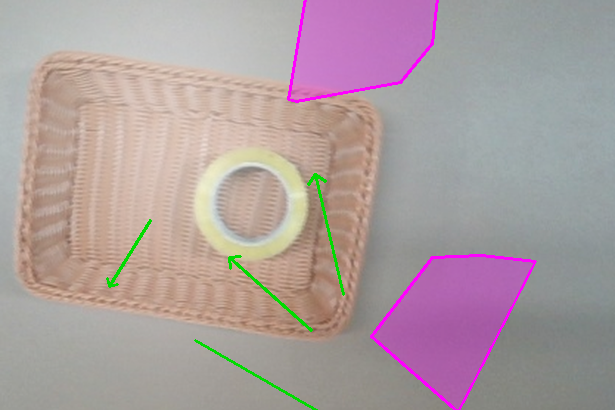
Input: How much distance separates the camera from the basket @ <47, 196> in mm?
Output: 591
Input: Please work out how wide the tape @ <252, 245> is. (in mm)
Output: 115
